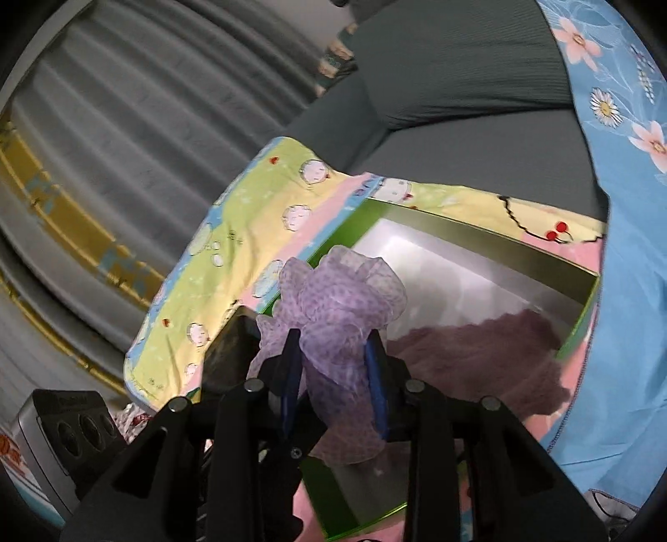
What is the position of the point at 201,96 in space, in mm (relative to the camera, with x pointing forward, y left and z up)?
(829, 600, 790)

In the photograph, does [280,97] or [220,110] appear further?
[280,97]

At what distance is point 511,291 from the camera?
174 millimetres

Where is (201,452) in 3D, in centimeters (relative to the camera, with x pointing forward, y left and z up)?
(5.7, 4.1, -5.5)

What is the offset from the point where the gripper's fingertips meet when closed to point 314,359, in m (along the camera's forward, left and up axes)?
(-0.028, 0.009, 0.001)

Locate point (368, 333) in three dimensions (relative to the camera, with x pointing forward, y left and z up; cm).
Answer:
(10.6, -1.4, -2.6)

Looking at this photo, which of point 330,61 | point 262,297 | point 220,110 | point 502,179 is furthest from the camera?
point 220,110

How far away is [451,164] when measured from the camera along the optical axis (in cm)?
36.8

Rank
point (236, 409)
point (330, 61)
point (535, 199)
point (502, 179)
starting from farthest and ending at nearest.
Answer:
point (330, 61)
point (502, 179)
point (535, 199)
point (236, 409)

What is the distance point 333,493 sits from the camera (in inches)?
4.87

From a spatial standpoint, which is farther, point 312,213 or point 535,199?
point 312,213

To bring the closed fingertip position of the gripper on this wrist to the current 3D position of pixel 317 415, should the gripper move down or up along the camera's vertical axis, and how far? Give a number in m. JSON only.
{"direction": "down", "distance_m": 0.024}

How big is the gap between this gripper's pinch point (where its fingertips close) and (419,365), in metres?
0.085

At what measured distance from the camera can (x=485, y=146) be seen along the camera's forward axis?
1.087ft

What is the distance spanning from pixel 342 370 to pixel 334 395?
0.041ft

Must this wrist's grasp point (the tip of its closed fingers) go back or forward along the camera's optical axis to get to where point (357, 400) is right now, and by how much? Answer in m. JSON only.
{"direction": "back", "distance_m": 0.029}

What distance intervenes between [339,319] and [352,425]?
0.177 ft

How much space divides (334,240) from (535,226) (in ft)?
0.759

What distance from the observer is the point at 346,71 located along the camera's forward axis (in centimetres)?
70.9

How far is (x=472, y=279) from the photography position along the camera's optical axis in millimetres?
214

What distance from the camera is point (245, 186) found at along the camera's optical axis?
0.626 meters

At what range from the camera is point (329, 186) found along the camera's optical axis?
62.6 cm

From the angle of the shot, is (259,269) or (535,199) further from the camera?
(259,269)

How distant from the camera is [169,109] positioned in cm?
77.5

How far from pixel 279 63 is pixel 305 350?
1.333 m

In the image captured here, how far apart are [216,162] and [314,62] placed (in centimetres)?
71.4

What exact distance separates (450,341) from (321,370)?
12.6 centimetres
